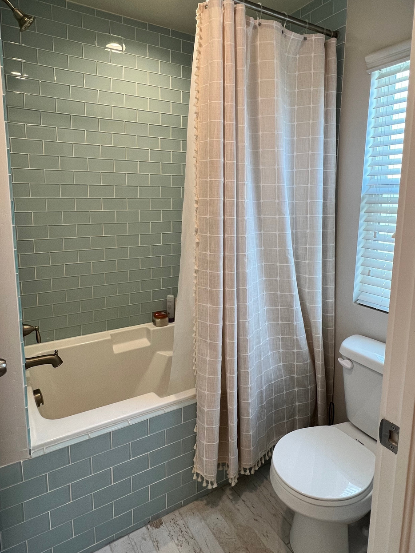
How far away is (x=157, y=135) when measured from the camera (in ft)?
7.61

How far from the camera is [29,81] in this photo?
74.5 inches

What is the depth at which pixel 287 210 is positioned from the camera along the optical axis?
1.73 metres

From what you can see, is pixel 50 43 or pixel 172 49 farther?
pixel 172 49

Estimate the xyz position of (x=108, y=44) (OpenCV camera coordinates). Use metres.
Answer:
(-0.58, -1.36, 2.04)

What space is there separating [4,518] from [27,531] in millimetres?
119

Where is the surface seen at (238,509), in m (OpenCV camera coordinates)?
(0.15, 1.11, 1.83)

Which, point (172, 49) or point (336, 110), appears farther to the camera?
point (172, 49)

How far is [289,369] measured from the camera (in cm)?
196

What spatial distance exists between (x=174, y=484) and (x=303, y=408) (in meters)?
0.76

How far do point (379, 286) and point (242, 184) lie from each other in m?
0.87

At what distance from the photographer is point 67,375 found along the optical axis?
2214 millimetres

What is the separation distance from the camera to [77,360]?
224cm

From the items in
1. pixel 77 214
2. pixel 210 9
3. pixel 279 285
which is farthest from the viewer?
pixel 77 214

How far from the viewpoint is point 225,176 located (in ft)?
4.95

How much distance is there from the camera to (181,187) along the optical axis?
2485 millimetres

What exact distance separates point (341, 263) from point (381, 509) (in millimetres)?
1426

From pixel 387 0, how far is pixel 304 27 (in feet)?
1.26

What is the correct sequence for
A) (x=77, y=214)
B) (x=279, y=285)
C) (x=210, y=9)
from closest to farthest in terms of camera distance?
(x=210, y=9), (x=279, y=285), (x=77, y=214)

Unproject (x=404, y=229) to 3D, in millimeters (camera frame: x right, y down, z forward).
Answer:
(326, -79, 601)

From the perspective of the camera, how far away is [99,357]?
2.31m

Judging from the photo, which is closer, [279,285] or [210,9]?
[210,9]

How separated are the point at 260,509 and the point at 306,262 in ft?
3.97
